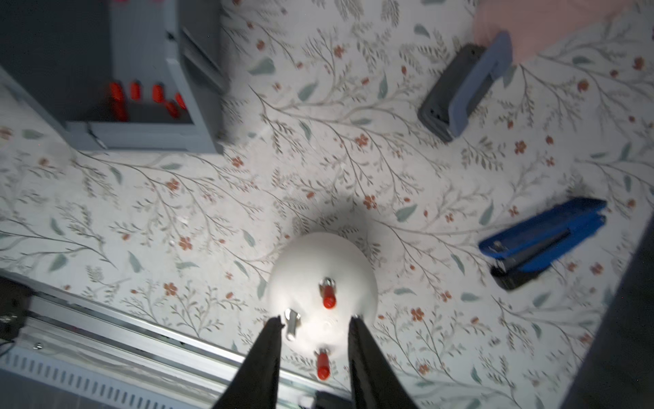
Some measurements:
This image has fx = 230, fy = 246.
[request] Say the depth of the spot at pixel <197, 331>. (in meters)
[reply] 0.315 m
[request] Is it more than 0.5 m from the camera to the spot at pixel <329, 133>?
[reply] no
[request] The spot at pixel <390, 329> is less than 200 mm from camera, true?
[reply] no
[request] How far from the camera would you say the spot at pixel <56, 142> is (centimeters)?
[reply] 28.9 cm
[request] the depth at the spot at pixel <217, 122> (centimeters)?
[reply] 26.8 cm
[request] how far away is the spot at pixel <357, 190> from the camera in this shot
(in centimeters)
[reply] 30.2 cm
